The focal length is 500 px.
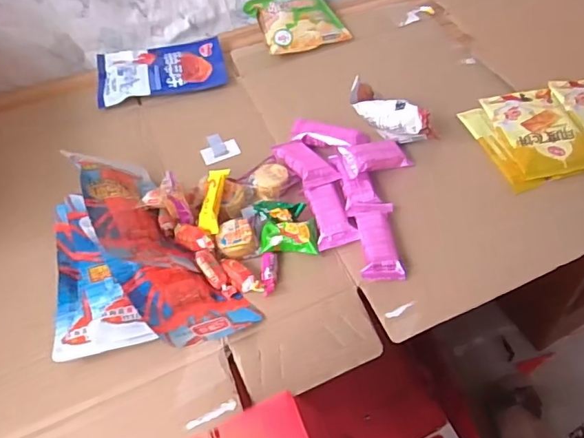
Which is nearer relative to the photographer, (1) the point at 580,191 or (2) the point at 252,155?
(1) the point at 580,191

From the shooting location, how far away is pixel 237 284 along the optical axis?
52.0 centimetres

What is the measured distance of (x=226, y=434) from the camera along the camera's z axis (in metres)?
0.348

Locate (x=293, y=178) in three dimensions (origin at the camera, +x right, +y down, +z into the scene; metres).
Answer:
(0.005, -0.047, 0.595)

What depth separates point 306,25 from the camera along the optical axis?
77.4 cm

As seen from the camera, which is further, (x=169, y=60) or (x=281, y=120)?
(x=169, y=60)

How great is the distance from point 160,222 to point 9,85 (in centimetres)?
40.9

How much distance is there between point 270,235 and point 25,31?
19.18 inches

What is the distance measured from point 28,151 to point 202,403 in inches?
16.89

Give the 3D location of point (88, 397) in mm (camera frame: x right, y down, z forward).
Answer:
(-181, 163, 475)

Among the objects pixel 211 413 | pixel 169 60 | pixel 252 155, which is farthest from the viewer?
pixel 169 60

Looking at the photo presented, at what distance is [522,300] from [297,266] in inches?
23.05

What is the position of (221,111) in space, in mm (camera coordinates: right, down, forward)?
(-92, -146, 716)

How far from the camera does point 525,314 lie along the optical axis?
90.7 cm

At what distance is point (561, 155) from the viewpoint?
55.8 cm

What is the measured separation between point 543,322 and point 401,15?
607mm

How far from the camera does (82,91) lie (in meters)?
0.773

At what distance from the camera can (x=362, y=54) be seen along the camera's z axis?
756mm

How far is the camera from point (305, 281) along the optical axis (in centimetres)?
52.2

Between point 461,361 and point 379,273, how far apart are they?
524 millimetres

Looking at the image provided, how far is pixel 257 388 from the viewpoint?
0.475m

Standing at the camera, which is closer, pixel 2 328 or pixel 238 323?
pixel 238 323

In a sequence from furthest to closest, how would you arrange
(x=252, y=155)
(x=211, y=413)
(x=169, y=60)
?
(x=169, y=60) > (x=252, y=155) > (x=211, y=413)
